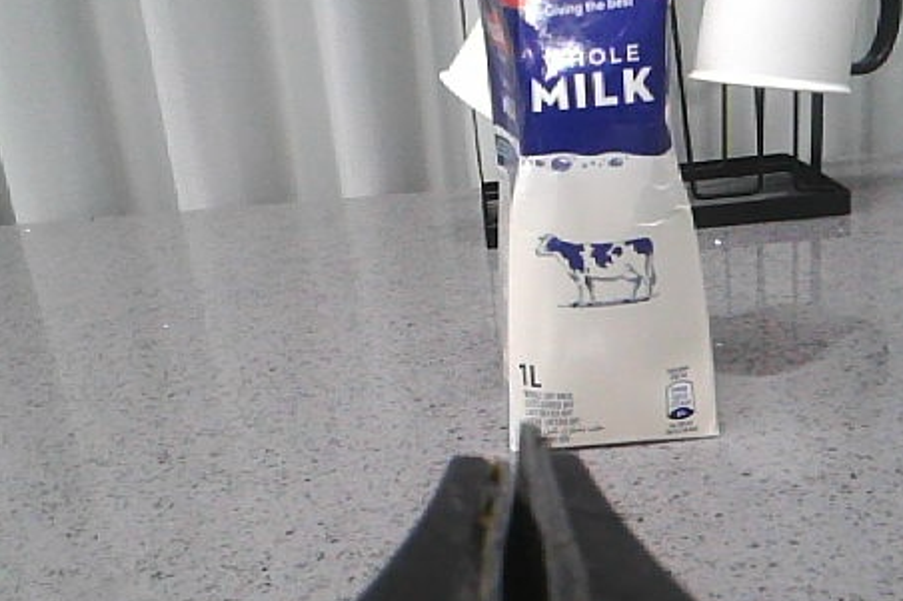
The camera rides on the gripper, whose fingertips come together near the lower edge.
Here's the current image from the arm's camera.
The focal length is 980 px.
How far does the camera sit from the milk carton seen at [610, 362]? In cm, please.
Answer:
The camera depth at the milk carton is 33.8 cm.
By how much, and which way, is the milk carton off to the side of the gripper? In cm, please.
Answer:
Measured left/right from the fingertips, the milk carton sits 3.8 cm right.
